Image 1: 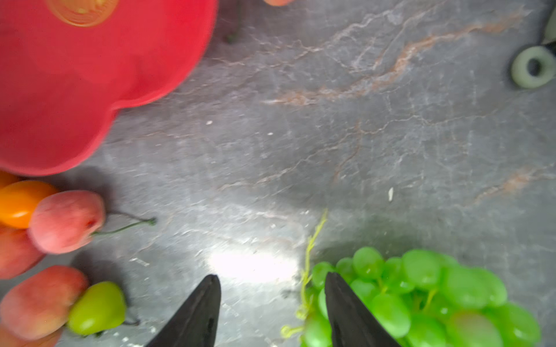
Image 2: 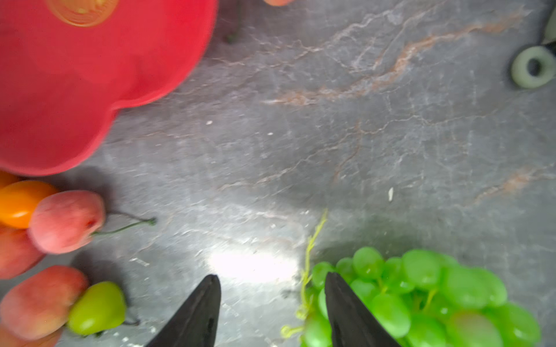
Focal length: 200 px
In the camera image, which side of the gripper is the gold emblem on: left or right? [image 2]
left

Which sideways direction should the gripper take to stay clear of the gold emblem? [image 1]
right

